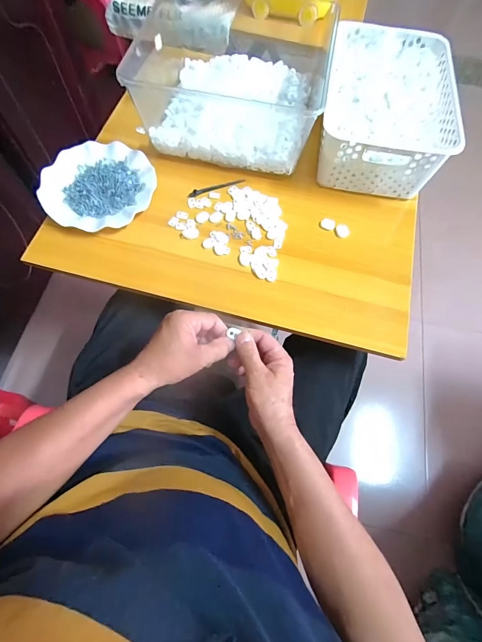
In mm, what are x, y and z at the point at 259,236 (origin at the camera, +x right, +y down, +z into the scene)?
(31, -138, 535)

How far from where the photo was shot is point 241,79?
62.7cm

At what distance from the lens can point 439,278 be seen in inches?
58.59

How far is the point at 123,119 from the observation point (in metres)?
0.631

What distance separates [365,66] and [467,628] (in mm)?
1068

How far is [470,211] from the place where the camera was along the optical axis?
6.099 ft

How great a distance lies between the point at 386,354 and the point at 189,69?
0.654m

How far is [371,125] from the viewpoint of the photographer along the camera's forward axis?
520 millimetres

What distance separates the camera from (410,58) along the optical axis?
0.586 meters

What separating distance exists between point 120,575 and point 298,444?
208 mm

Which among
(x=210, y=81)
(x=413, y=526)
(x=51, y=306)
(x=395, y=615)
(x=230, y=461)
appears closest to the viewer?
(x=395, y=615)

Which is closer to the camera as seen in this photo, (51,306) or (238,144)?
(238,144)

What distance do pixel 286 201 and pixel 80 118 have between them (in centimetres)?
77.3

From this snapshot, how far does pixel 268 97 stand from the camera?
628 mm

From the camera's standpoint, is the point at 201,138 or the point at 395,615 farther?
the point at 201,138

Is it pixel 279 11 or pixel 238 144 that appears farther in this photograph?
pixel 279 11

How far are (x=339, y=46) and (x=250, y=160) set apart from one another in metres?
0.277

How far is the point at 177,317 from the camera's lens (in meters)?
0.382

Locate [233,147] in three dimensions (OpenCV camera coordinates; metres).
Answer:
(-0.012, -0.293, 0.551)

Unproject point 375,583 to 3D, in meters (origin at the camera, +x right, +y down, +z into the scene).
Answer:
(0.127, 0.248, 0.308)

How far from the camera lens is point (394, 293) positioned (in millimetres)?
499

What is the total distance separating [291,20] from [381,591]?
1065mm

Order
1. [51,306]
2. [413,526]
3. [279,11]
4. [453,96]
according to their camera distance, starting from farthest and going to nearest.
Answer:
[51,306]
[413,526]
[279,11]
[453,96]
